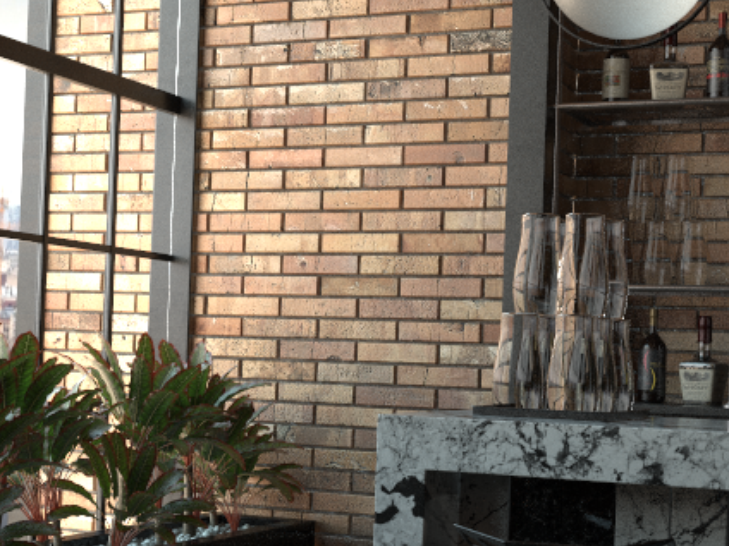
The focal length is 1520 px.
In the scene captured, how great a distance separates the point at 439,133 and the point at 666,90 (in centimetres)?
72

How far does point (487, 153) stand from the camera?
494 centimetres

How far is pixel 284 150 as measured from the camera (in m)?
5.21

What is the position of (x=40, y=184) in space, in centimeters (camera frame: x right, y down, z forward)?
(-98, -27, 458)

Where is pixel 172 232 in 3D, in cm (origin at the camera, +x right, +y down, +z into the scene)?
(-67, -14, 532)

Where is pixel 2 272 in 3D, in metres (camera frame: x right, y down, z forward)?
(-1.06, 0.00, 4.41)

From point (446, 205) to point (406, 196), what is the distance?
0.14 meters

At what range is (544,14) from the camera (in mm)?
4878

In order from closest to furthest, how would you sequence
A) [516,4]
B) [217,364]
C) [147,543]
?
[147,543] → [516,4] → [217,364]

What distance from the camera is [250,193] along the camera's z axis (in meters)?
5.24

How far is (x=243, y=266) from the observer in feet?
17.2

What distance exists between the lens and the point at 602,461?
2.76m

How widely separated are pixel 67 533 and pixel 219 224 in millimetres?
1213

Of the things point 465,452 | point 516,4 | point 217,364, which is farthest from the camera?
point 217,364

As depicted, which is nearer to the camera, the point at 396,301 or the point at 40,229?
the point at 40,229

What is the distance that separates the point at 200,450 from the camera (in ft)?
15.4

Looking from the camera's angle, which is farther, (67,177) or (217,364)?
(217,364)

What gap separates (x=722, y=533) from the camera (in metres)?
2.87

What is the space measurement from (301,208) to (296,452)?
82 centimetres

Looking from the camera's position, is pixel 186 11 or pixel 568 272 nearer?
pixel 568 272

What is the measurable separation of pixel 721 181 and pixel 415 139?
100cm

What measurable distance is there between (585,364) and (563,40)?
6.76 ft

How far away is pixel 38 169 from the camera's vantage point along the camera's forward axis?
458cm
